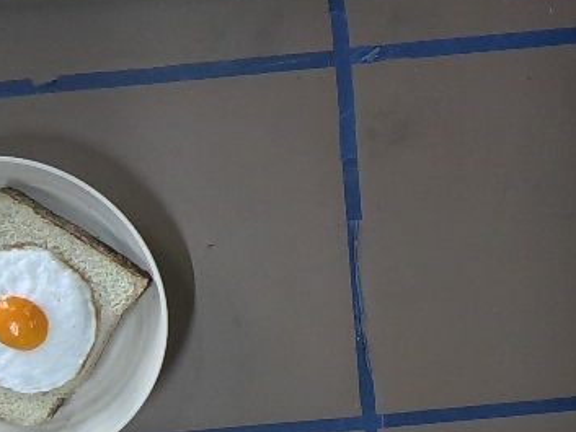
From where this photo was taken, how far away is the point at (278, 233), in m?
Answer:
0.482
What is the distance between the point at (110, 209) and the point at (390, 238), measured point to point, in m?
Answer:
0.173
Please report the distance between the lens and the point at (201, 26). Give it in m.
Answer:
0.463
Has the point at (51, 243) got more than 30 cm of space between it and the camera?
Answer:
Yes.
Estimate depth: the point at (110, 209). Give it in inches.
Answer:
17.9
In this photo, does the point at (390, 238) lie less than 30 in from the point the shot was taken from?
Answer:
Yes.
